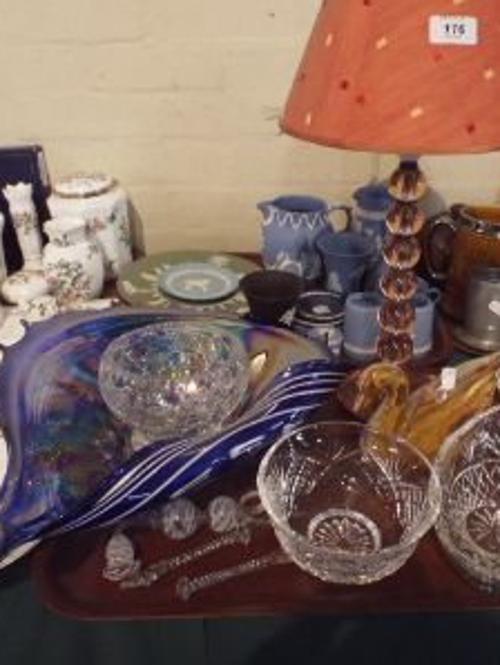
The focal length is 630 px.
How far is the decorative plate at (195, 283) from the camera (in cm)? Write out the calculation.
Edge pixels: (115, 285), (244, 296)
Physical size ~ 24.3 cm
Size in pixels = sqrt((244 - 115)**2 + (296 - 285)**2) = 129 px
Distance = focal length * physical size / size in pixels = 630 * 24.3 / 129 = 118.7 cm
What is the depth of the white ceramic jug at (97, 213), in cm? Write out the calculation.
Edge pixels: (56, 181), (133, 260)
Physical size ~ 21.2 cm
Size in pixels = sqrt((133 - 56)**2 + (260 - 181)**2) = 110 px
Distance = focal length * physical size / size in pixels = 630 * 21.2 / 110 = 121.4 cm
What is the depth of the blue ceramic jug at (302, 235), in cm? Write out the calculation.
Edge pixels: (260, 223), (351, 223)
Physical size ~ 16.5 cm
Size in pixels = 351 - 260 = 91 px
Distance = focal length * physical size / size in pixels = 630 * 16.5 / 91 = 114.2 cm
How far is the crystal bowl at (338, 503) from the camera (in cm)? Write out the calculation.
Edge pixels: (257, 494), (441, 494)
Physical size ~ 21.8 cm
Size in pixels = 441 - 257 = 184 px
Distance = focal length * physical size / size in pixels = 630 * 21.8 / 184 = 74.6 cm
